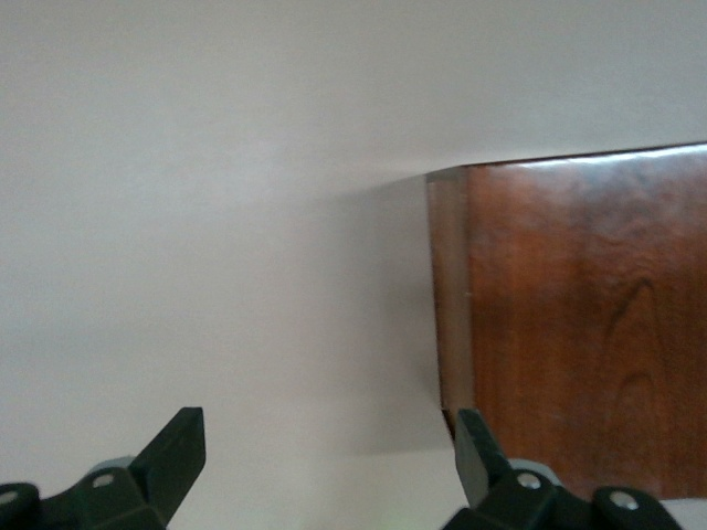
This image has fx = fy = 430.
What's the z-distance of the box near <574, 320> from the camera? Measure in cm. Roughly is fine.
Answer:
~39 cm
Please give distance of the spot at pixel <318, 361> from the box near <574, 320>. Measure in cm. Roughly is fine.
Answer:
~36 cm
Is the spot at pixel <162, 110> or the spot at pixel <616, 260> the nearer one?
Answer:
the spot at pixel <616, 260>
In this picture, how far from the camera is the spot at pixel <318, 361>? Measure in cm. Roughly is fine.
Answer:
~63 cm
